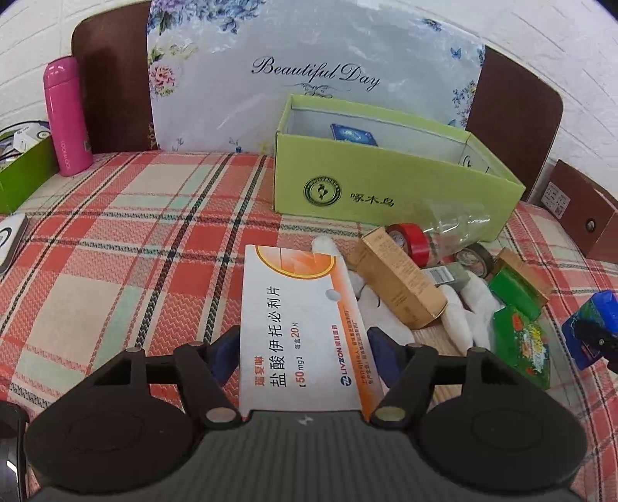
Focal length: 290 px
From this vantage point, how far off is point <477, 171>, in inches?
9.4 in
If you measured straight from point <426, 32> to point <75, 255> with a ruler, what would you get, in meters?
0.496 m
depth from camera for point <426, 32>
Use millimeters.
269 mm
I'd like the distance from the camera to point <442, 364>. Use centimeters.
8.5 cm
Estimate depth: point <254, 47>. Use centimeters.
29.5 cm
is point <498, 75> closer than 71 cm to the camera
yes
